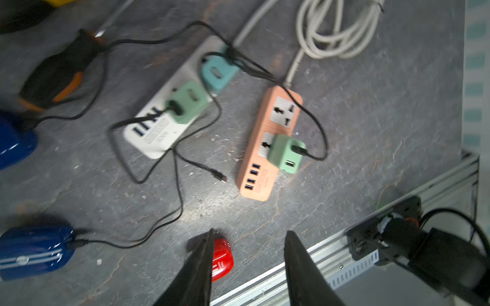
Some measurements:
Give me the depth of the teal cube adapter located at (284,158). [cm] Just the number.

20.6

Give me the depth of the orange power strip located at (279,111). [cm] Just the number.

24.3

Give me the depth of the white power strip located at (152,136). [cm] Just the number.

20.5

Left or right of the gripper: the teal cube adapter located at (284,158)?

right

